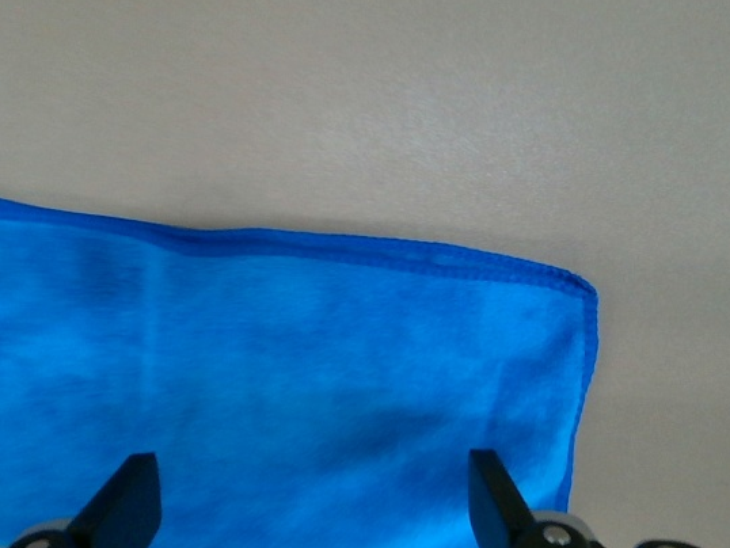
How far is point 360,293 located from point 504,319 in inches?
2.32

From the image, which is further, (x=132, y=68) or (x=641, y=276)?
(x=641, y=276)

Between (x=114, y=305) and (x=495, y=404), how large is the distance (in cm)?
16.0

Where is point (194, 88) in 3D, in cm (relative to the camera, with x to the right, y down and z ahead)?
(-6.6, -7.2, 20.0)

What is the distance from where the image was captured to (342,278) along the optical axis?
0.210 metres

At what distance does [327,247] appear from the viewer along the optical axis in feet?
0.685

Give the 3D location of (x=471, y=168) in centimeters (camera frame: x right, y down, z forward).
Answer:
(4.2, -4.2, 21.0)

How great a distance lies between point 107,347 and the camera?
210 mm

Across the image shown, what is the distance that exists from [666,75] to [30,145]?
0.251m

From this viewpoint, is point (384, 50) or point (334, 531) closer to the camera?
point (384, 50)

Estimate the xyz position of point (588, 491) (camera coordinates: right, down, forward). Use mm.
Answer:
(97, 95, 231)

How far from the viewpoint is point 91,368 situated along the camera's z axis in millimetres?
211

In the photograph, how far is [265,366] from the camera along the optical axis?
0.214m

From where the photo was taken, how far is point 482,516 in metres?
0.135

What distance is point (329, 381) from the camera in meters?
0.215

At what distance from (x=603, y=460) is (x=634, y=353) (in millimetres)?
49

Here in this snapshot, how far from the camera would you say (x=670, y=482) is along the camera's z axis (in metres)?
0.232

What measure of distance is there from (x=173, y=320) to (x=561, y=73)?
18.2cm

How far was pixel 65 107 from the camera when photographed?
0.650ft

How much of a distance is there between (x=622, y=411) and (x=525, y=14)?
16.8 cm
